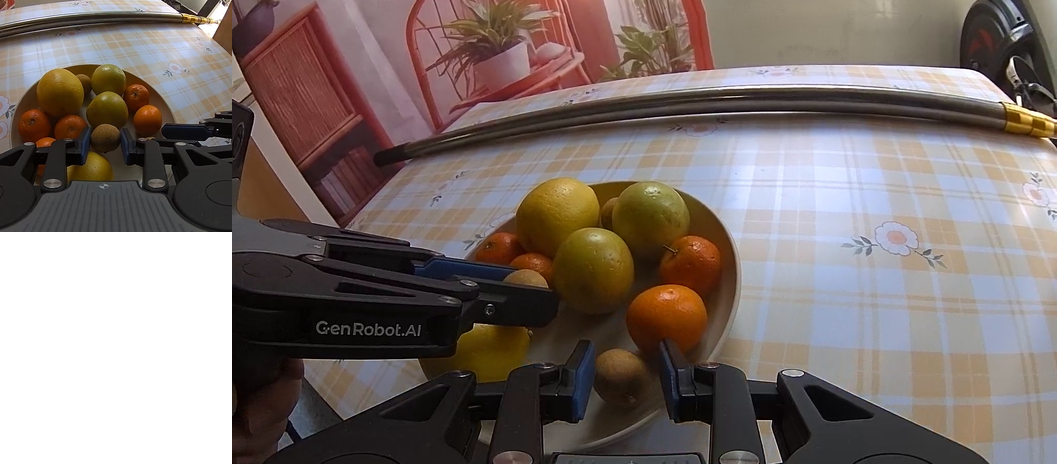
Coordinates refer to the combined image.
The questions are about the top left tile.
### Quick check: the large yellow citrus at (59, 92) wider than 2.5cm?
Yes.

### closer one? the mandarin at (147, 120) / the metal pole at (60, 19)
The mandarin.

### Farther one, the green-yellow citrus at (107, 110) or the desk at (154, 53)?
The desk.

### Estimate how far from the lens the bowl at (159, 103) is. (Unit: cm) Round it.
23cm.

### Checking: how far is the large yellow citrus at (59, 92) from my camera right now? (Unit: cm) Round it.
18cm.

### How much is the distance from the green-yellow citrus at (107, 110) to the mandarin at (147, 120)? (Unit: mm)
50mm.

